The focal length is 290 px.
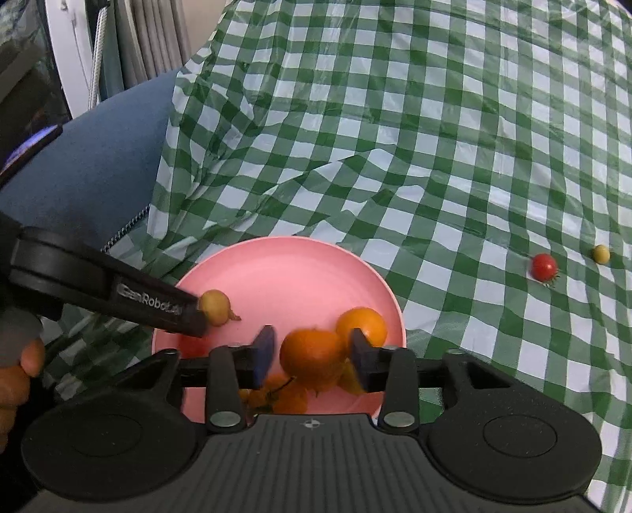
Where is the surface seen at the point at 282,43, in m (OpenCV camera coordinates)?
(-0.053, -0.383, 0.405)

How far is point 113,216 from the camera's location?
27.6 cm

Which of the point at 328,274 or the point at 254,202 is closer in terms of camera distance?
the point at 328,274

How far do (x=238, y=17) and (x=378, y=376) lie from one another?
0.591 metres

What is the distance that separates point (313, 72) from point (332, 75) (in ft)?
0.110

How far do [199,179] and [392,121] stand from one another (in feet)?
0.981

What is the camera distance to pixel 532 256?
0.279 m

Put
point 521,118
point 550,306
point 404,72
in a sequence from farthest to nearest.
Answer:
point 404,72 > point 521,118 > point 550,306

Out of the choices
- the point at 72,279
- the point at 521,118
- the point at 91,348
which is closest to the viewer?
the point at 72,279

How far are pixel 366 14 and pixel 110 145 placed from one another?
451mm

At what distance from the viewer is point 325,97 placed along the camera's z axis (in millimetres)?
429

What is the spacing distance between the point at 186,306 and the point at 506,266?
310 mm

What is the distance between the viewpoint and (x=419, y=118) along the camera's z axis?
1.294 ft

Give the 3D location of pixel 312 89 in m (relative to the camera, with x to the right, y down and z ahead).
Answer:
(-0.001, -0.289, 0.429)

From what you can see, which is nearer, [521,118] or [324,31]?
[521,118]

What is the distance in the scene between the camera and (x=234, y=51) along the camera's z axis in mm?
401

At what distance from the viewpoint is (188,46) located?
2.369 ft

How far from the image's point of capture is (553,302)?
0.779 feet

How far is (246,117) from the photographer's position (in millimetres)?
416

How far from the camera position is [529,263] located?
27.4cm

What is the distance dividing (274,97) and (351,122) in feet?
0.447

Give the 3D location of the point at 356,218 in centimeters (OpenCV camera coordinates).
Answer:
(5.0, -5.3, 33.5)

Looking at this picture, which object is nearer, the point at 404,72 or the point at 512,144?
the point at 512,144
